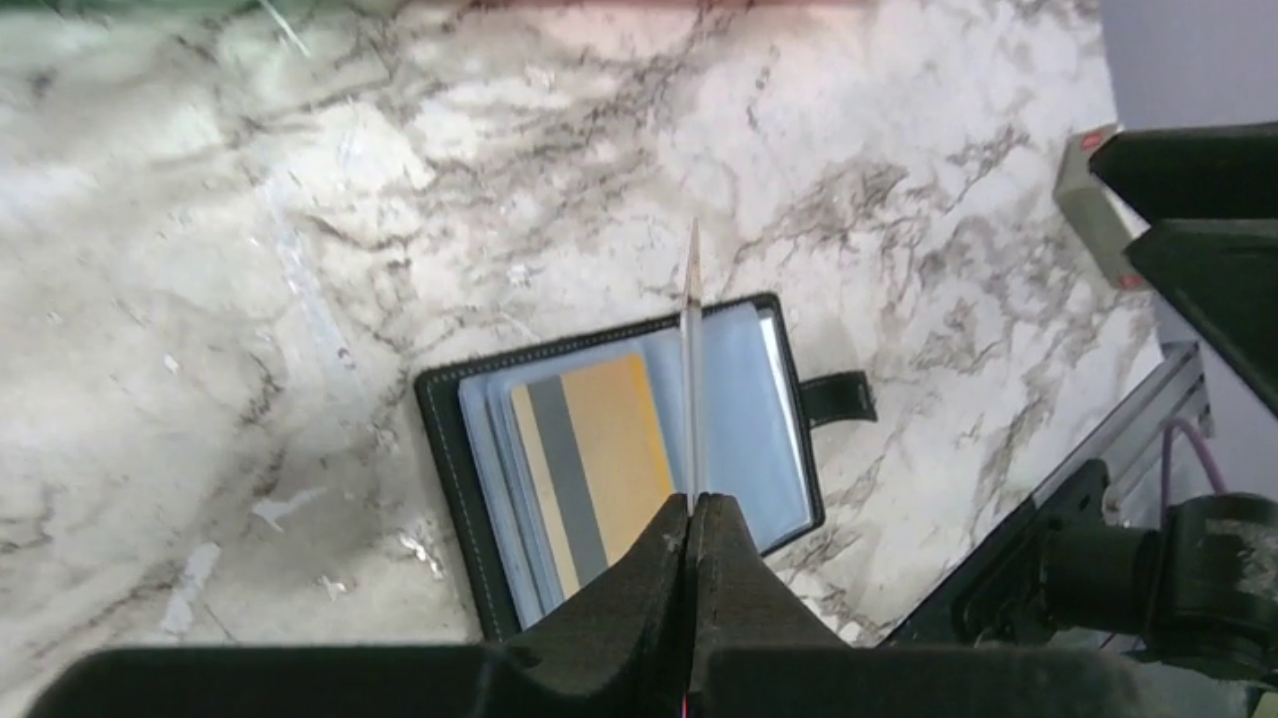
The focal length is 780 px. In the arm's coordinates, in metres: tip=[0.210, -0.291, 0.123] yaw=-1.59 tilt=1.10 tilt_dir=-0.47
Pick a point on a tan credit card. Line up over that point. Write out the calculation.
Tan credit card: at (586, 413)
Spot straight below the gripper: (462, 491)
Error right in the image ≈ 0.040 m
Error up in the image ≈ 0.025 m
Image right, in the arm's axes = (cos(yaw), sin(yaw)) = (cos(-1.59), sin(-1.59)) = (-0.019, -1.000)
Image up, in the arm's axes = (-sin(yaw), cos(yaw)) = (1.000, -0.019)
Move = error right · image right + error up · image up = 0.040 · (-0.019, -1.000) + 0.025 · (1.000, -0.019) = (0.024, -0.040) m
New position = tip + move = (0.210, -0.291) + (0.024, -0.040) = (0.234, -0.331) m
Distance to move = √(0.024² + (-0.040)²) = 0.047 m
Lined up before moving (within 0.02 m)? 0.047 ≥ 0.02, so no
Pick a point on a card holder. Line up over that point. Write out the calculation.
Card holder: at (512, 587)
Spot straight below the gripper: (462, 491)
Error right in the image ≈ 0.016 m
Error up in the image ≈ -0.030 m
Image right, in the arm's axes = (cos(yaw), sin(yaw)) = (cos(-1.59), sin(-1.59)) = (-0.019, -1.000)
Image up, in the arm's axes = (-sin(yaw), cos(yaw)) = (1.000, -0.019)
Move = error right · image right + error up · image up = 0.016 · (-0.019, -1.000) + (-0.030) · (1.000, -0.019) = (-0.030, -0.015) m
New position = tip + move = (0.210, -0.291) + (-0.030, -0.015) = (0.180, -0.306) m
Distance to move = √((-0.030)² + (-0.015)²) = 0.034 m
Lined up before moving (within 0.02 m)? 0.034 ≥ 0.02, so no
